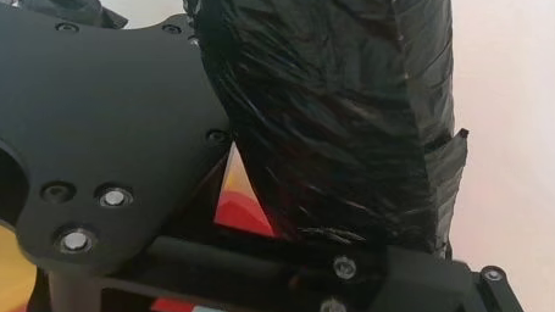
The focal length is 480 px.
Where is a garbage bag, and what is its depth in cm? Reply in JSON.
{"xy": [322, 61], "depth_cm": 7.6}
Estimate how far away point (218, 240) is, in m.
0.09
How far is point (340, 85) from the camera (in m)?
0.08
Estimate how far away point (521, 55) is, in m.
0.23
